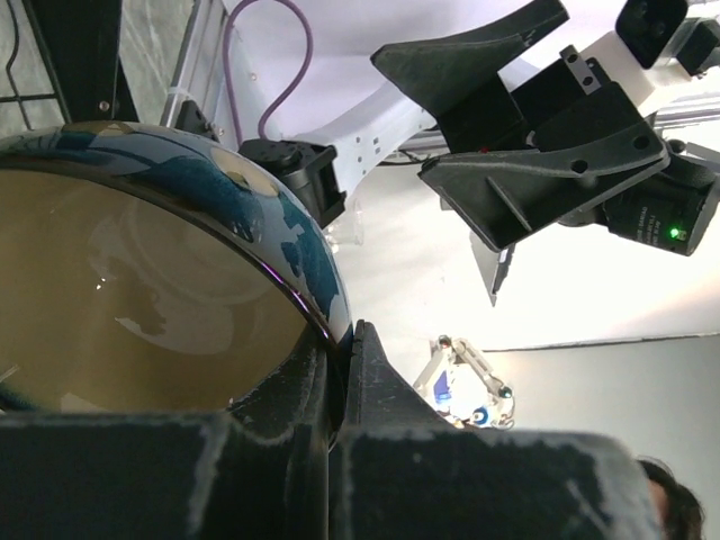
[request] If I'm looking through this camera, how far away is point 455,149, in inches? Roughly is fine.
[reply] 13 inches.
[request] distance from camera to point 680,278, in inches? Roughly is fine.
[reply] 71 inches.
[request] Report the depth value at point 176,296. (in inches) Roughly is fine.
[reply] 6 inches.
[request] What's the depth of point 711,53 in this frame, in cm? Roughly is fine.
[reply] 25 centimeters.
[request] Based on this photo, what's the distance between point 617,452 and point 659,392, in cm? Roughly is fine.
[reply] 283 centimeters.
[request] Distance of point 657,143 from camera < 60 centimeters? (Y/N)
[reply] Y.
